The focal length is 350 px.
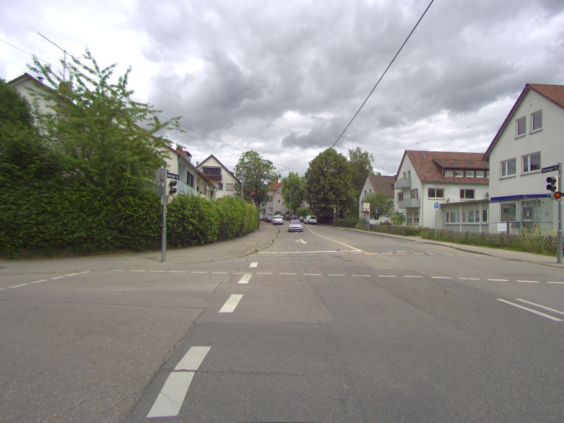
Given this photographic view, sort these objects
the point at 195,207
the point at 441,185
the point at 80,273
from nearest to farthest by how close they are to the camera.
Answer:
the point at 80,273 → the point at 195,207 → the point at 441,185

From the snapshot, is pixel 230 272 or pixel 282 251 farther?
pixel 282 251

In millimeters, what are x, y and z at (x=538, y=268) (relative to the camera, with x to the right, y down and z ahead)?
(8124, 1732, 10975)

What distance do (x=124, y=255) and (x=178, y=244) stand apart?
406 cm

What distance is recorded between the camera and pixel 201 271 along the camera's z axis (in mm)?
10442

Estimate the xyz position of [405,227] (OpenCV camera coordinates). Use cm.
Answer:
(1174, 148, 3299)

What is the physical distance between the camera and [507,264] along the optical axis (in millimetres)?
11829

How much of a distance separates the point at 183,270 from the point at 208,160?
56611mm

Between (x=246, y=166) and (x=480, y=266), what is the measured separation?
53.0 m

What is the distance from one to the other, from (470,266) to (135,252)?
1324 cm

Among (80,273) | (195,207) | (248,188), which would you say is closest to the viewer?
(80,273)

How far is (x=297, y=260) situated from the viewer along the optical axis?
12971mm

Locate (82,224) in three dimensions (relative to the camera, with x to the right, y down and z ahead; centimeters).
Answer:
(-817, 51, 1421)

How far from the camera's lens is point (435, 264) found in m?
11.5

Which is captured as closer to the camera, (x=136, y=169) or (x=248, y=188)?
(x=136, y=169)

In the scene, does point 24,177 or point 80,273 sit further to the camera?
point 24,177

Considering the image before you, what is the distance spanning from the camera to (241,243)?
20.3 metres

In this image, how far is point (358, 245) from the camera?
18428 mm

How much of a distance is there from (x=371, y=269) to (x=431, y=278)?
2.03 metres

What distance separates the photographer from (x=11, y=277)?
9348 mm

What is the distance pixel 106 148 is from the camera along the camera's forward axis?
579 inches

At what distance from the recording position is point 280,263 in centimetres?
1193

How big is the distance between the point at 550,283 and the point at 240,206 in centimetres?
1975
